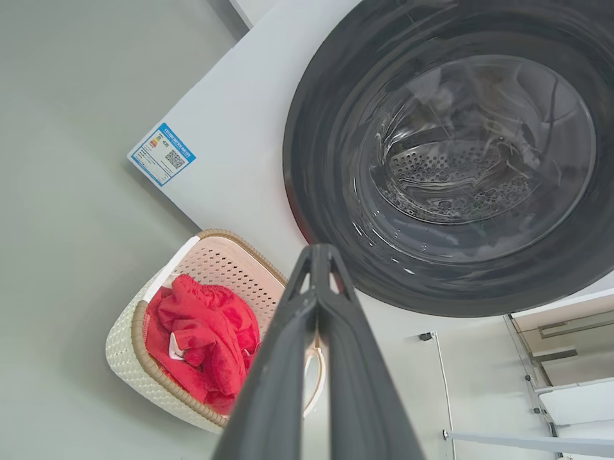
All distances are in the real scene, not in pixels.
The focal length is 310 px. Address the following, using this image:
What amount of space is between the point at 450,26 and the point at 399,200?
0.236m

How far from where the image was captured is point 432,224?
0.507m

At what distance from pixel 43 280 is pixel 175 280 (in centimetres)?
16.7

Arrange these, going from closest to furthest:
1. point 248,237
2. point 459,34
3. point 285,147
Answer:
point 459,34 → point 285,147 → point 248,237

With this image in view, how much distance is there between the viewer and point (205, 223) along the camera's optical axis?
582 millimetres

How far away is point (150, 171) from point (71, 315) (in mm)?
260

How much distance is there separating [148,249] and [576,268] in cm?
67.2

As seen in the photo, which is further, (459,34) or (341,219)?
(341,219)

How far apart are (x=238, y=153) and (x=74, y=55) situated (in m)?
0.394

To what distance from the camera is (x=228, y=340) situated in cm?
44.6

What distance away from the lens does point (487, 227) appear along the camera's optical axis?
0.478 m

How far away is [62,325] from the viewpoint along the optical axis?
15.84 inches

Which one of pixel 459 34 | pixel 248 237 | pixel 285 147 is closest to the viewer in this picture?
pixel 459 34

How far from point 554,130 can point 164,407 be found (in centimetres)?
61.8

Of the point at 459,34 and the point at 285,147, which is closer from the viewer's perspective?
the point at 459,34

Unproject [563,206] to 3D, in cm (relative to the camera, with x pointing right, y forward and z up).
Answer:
(34.9, 40.7, 3.3)

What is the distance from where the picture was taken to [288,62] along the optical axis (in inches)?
15.35

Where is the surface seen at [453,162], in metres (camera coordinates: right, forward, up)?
(0.210, 0.444, 0.097)

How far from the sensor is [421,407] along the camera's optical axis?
3.732ft

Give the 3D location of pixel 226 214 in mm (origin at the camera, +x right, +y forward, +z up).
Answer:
(-141, 557, 26)

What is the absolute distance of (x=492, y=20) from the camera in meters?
0.302

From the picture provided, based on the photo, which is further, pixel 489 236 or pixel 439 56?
pixel 489 236

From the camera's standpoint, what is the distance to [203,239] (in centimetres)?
45.8
